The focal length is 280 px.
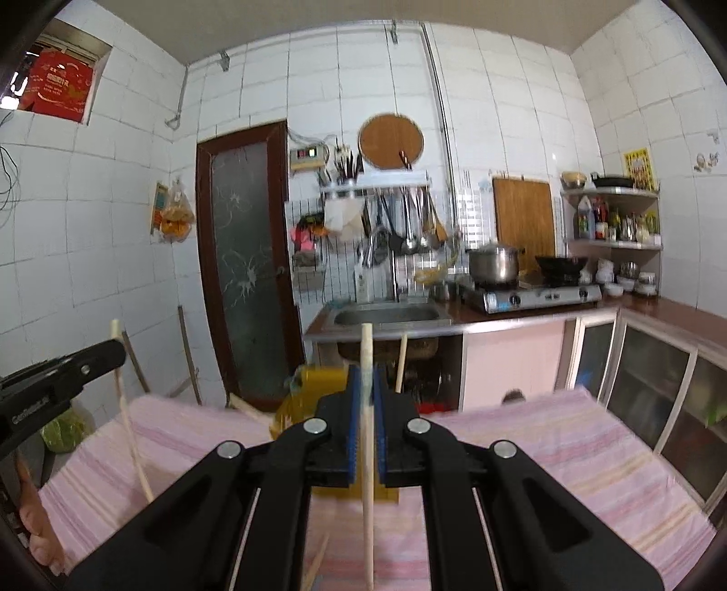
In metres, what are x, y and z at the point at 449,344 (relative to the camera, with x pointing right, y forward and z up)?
(0.363, 1.157, -0.197)

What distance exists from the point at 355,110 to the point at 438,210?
78.2 cm

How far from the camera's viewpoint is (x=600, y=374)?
1063mm

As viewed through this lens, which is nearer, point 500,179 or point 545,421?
point 545,421

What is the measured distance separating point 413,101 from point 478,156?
51.6 centimetres

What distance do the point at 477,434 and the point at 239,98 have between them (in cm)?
209.9

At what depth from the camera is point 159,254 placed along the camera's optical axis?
4.757 ft

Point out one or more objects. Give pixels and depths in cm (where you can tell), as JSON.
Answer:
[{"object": "dark door", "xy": [245, 273], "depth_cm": 162.4}, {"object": "sink counter", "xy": [386, 318]}, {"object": "yellow perforated utensil basket", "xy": [313, 387], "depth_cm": 35.5}, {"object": "cloth-covered table", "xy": [568, 455], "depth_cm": 29.4}, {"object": "pot", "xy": [495, 264], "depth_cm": 113.7}]

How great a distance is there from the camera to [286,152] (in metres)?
1.450

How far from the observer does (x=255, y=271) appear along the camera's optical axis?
1.619 m

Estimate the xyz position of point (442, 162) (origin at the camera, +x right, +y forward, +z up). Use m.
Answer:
(0.450, 1.439, 0.784)

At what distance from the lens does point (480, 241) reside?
1.504m

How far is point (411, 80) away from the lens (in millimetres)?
1335

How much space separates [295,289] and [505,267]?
1.137 metres

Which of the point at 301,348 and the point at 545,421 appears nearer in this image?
the point at 545,421

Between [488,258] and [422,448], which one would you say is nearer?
[422,448]

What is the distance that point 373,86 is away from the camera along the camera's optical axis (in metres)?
1.353

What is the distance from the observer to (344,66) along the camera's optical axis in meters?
1.322
